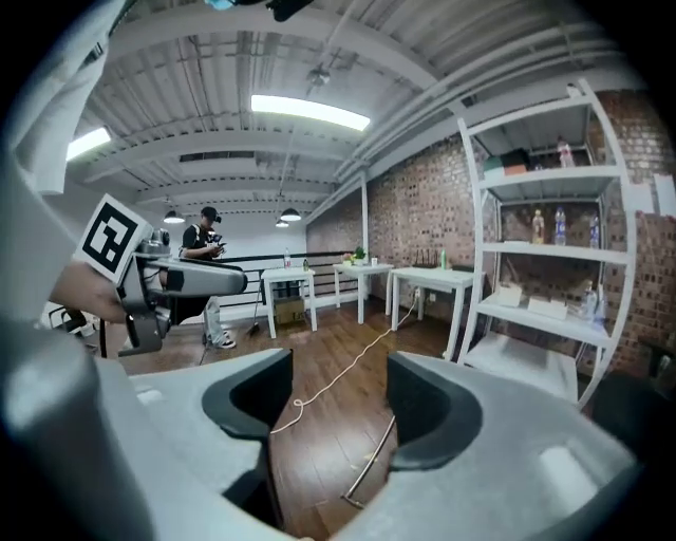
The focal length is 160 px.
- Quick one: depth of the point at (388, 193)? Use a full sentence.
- In camera coordinates, the point at (388, 193) has a depth of 94.5 inches.
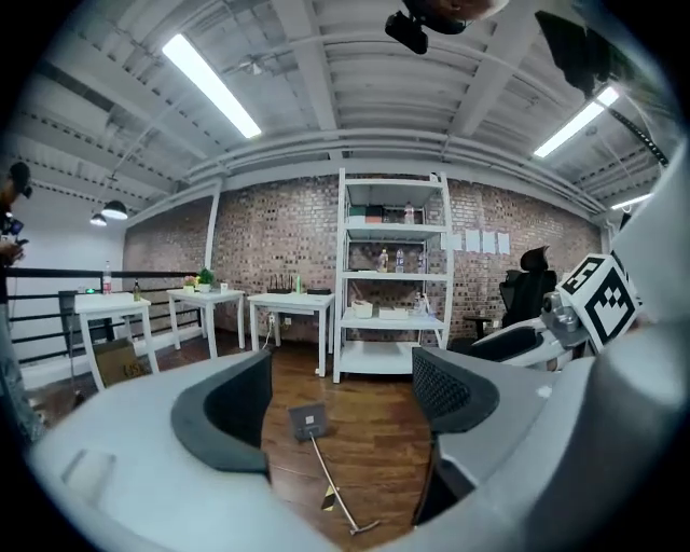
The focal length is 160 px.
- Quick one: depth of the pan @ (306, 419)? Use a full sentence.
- In camera coordinates, the pan @ (306, 419) has a depth of 29.8 inches.
